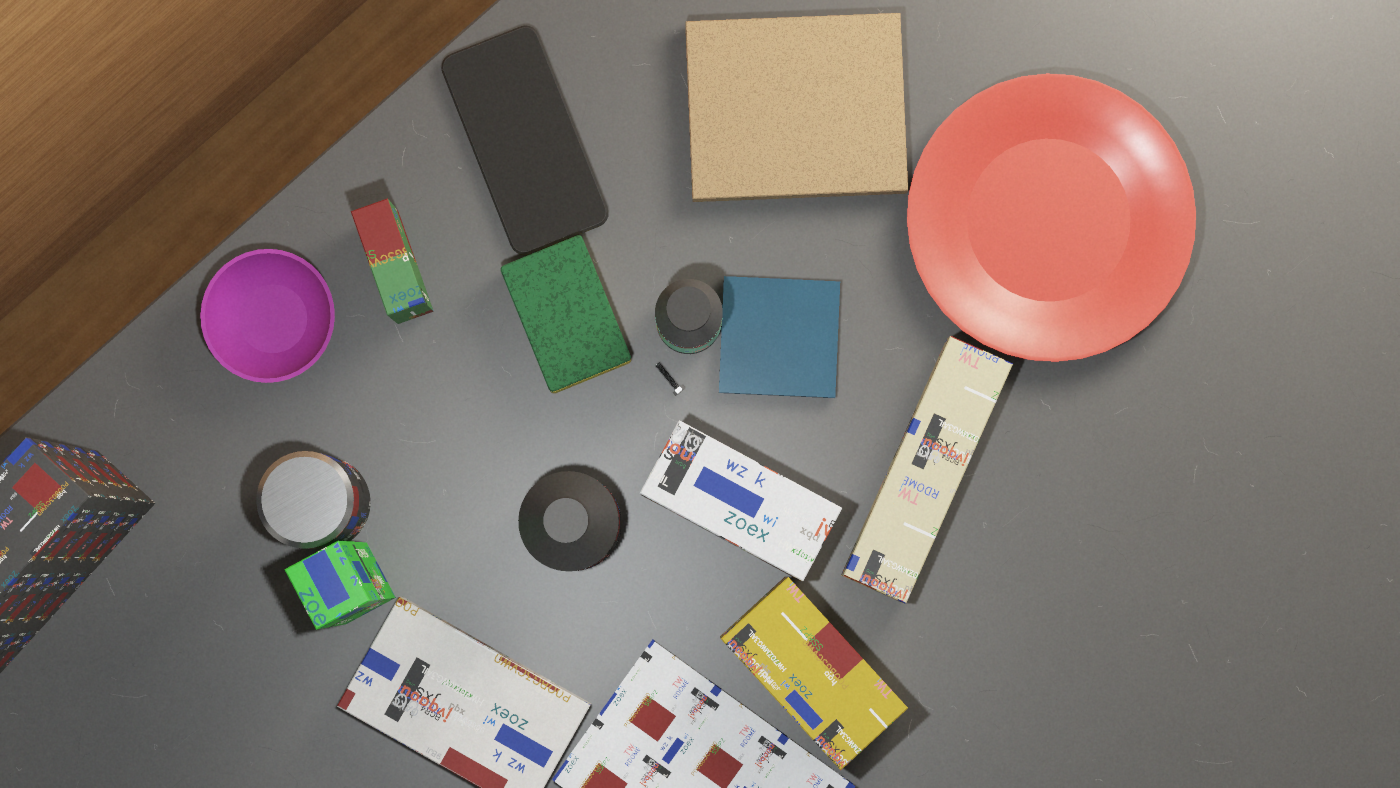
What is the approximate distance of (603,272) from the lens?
2.292 meters

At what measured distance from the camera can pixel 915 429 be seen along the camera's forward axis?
7.375 ft

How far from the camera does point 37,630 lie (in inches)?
89.32

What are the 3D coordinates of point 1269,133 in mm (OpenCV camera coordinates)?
(409, -187, 2298)

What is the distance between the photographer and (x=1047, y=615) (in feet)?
7.480

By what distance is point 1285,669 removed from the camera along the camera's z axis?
89.69 inches

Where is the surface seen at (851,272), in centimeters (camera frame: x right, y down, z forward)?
(10.9, -8.7, 229.2)

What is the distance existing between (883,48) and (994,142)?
10.4 centimetres

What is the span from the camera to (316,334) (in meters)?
2.277

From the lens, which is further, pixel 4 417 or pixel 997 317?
pixel 4 417

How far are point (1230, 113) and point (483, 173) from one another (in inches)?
21.19

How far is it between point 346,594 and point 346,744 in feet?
0.707

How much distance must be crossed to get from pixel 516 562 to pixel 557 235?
0.772 ft

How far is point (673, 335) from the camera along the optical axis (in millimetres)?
2197

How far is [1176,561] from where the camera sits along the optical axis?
228.2cm

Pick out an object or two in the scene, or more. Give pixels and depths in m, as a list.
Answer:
- box (392, 261): 2.209 m
- sponge (566, 314): 2.259 m

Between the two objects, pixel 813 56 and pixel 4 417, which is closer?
pixel 813 56
